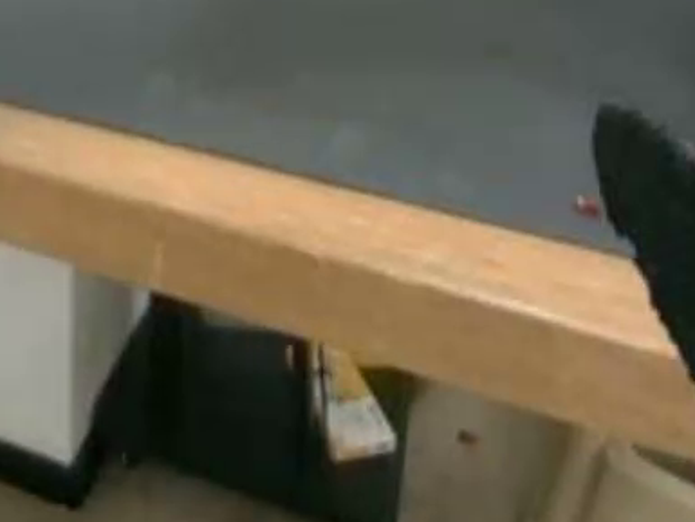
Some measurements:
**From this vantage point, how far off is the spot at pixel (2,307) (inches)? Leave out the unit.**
45.4

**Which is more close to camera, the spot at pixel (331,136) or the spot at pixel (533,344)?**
spot at pixel (533,344)

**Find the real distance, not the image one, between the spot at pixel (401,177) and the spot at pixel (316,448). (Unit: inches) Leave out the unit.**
43.4

